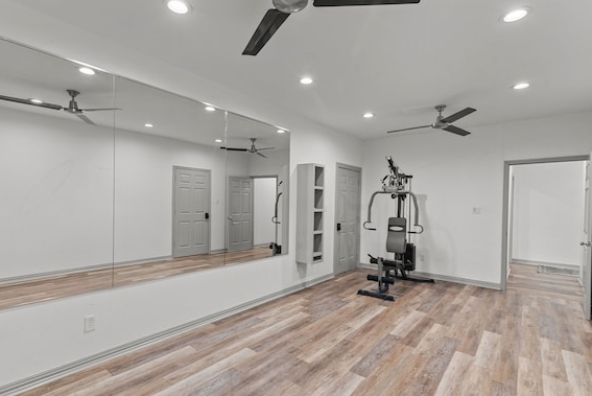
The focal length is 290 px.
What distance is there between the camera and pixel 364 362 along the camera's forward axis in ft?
8.53

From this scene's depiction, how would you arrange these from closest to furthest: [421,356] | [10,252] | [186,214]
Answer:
[10,252] < [421,356] < [186,214]

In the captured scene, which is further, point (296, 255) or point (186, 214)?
point (296, 255)

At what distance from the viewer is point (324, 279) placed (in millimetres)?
5289

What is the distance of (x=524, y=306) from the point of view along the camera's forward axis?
13.7ft

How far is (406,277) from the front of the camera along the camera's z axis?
5.42m

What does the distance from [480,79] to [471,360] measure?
9.54 ft

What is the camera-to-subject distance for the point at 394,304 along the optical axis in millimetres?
4116

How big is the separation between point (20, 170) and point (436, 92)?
4.27 meters

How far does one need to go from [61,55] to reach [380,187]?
547 centimetres

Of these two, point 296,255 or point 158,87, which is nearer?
point 158,87

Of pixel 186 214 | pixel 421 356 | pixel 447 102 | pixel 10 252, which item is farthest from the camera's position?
pixel 447 102

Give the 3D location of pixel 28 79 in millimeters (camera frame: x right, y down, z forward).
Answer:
(-2029, -893, 2174)

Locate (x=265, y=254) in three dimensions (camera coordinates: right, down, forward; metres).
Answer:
(-0.44, 0.81, 4.16)

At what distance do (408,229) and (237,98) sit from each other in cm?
411

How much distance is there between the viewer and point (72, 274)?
7.90 ft

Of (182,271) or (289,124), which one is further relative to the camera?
(289,124)

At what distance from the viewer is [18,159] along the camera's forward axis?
2.13 metres

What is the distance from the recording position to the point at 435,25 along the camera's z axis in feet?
7.65

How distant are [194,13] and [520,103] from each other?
4301mm

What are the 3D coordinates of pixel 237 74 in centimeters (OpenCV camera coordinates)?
(-66, -137, 326)

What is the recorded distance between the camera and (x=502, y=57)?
112 inches

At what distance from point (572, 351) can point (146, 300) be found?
416 cm
